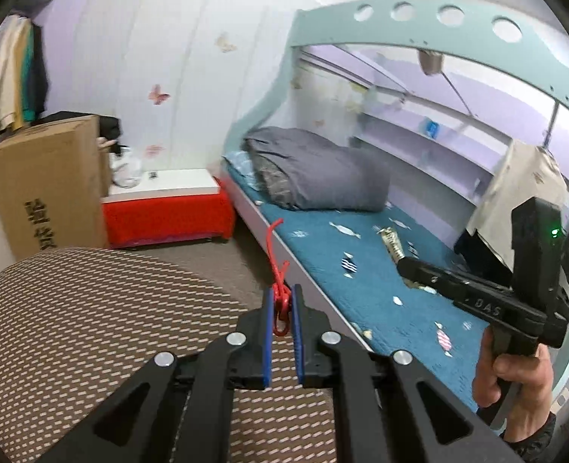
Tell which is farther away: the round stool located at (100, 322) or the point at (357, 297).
The point at (357, 297)
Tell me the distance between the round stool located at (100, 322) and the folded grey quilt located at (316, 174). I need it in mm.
1136 millimetres
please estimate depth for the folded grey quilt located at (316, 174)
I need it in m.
1.186 metres
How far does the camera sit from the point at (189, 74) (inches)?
42.7 inches
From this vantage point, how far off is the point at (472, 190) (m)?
1.151 metres
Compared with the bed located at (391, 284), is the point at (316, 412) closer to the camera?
Yes
